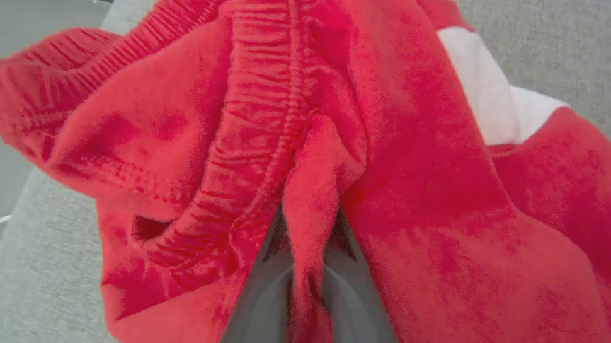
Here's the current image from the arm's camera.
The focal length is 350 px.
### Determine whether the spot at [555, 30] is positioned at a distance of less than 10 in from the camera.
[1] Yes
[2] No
1

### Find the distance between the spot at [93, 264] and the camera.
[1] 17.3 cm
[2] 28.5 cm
1

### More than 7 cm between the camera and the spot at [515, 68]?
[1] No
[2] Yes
2

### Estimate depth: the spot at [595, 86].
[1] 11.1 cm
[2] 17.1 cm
2

